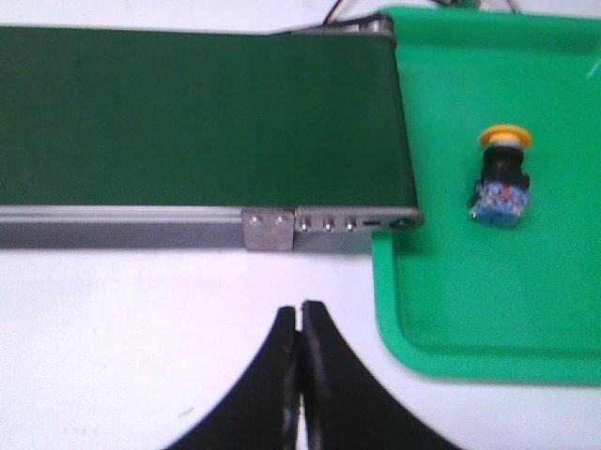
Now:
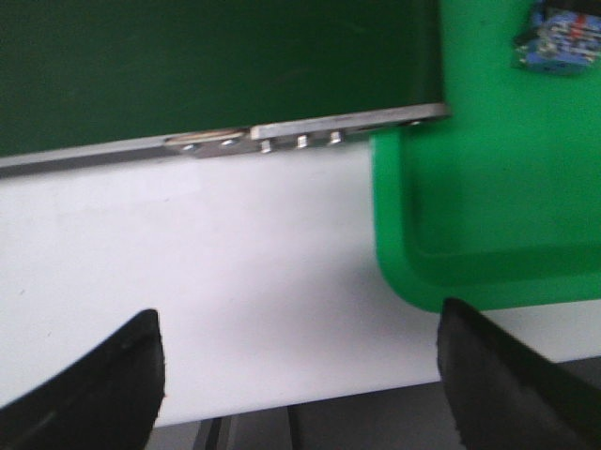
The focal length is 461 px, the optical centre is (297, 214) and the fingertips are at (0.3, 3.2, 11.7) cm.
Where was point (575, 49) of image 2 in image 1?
[505, 205]
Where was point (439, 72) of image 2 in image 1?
[414, 193]
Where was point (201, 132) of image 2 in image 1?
[263, 208]
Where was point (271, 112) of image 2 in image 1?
[309, 201]
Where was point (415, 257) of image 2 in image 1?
[406, 332]
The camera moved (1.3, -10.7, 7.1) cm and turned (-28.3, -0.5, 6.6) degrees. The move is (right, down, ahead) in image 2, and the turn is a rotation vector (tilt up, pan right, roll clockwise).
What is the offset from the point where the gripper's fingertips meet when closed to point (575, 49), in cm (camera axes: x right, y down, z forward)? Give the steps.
Match in image 1: (505, 205)
Lens distortion: small
With the camera's turn undone = (505, 205) rotated by (28.3, 0.5, -6.6) degrees = (527, -77)
Shift in y = -77 - 49 = -126 px
Pixels from centre = -77 - 214 = -291 px
Depth = (focal length * move down - pixels from centre * move ahead) / shift = (461 * (-10.7) - (-291) * 7.1) / (-126) = (-4932.7 - (-2066.1)) / (-126) = -2866.6 / (-126) = 22.8 cm
Right of the camera: about 13.6 cm
Down from the camera: about -8.0 cm
Offset = (right, down, depth) - fingertips = (13.6, -8.0, 22.8) - (0.3, 3.2, 11.7) = (13.3, -11.2, 11.1) cm
Between the fingers? no
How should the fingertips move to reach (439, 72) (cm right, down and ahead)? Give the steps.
Match in image 1: (414, 193)
Lens distortion: small
With the camera's turn undone = (414, 193) rotated by (28.3, 0.5, -6.6) degrees = (420, -79)
Shift in y = -79 - 72 = -151 px
Pixels from centre = -79 - 214 = -293 px
Depth = (focal length * move down - pixels from centre * move ahead) / shift = (461 * (-10.7) - (-293) * 7.1) / (-151) = (-4932.7 - (-2080.3)) / (-151) = -2852.4 / (-151) = 18.9 cm
Right of the camera = (x - centre x) * depth / focal length = (439 - 297) * 18.9 / 461 = 5.8 cm
Down from the camera = (y - centre y) * depth / focal length = (72 - 214) * 18.9 / 461 = -5.8 cm
Offset = (right, down, depth) - fingertips = (5.8, -5.8, 18.9) - (0.3, 3.2, 11.7) = (5.5, -9.0, 7.2) cm
Between the fingers? no
